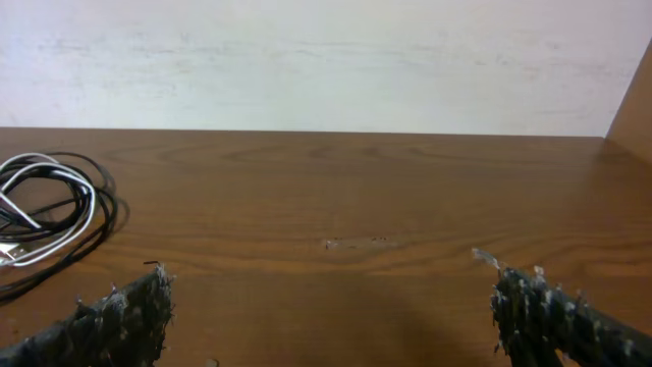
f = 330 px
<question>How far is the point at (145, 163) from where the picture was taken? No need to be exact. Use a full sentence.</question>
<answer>The point at (145, 163) has a depth from the camera of 0.50 meters.</answer>
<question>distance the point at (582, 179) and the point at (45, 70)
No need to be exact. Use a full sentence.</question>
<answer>A string stretched from the point at (582, 179) to the point at (45, 70) would measure 0.89 meters.</answer>
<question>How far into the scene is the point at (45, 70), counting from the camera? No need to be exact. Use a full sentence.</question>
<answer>The camera sees the point at (45, 70) at a depth of 0.56 meters.</answer>
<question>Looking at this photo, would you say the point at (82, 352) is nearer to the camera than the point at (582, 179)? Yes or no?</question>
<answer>yes</answer>
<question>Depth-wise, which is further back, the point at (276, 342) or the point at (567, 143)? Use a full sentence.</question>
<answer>Measured from the camera, the farther of the point at (276, 342) and the point at (567, 143) is the point at (567, 143).</answer>
